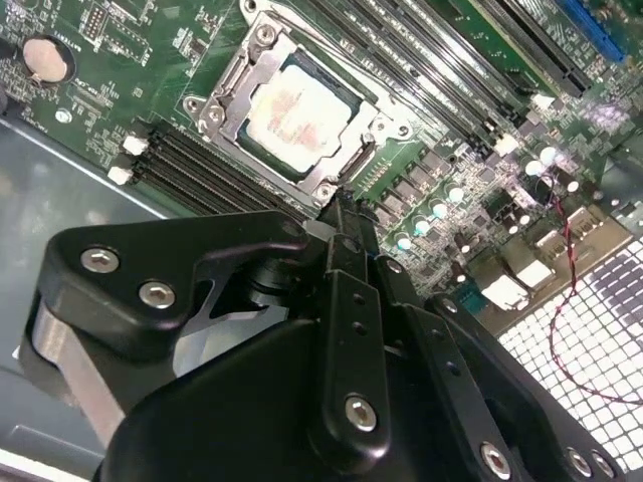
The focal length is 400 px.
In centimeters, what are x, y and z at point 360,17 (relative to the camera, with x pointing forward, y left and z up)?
(17.8, -1.8, 10.0)

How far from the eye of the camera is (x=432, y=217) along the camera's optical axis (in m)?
0.232

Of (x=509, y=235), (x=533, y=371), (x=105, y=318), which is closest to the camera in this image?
(x=105, y=318)

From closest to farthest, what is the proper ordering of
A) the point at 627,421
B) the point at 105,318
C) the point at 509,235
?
the point at 105,318
the point at 627,421
the point at 509,235

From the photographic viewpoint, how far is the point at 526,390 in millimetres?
92

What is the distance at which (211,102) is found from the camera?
0.197m

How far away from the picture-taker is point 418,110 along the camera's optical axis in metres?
0.200

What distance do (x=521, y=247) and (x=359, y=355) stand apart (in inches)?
7.39

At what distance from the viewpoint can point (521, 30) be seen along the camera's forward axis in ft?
0.577

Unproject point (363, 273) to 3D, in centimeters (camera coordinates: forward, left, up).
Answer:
(11.2, -1.2, -1.0)

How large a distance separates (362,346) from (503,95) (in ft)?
0.555

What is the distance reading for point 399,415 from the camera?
2.91 inches

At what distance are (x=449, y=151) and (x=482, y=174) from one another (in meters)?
0.024

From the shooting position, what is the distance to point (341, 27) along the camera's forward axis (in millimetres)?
181

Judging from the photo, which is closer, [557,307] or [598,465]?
[598,465]

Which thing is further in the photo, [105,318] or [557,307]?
[557,307]

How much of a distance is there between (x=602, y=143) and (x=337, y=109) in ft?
0.461

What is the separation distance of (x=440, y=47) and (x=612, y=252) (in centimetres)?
13.4

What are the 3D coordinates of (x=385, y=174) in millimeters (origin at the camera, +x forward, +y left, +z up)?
(219, -36, 36)

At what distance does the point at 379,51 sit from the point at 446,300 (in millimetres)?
125

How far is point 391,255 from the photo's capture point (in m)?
0.247

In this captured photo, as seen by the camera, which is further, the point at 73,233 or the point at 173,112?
the point at 173,112

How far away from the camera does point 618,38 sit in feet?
0.578
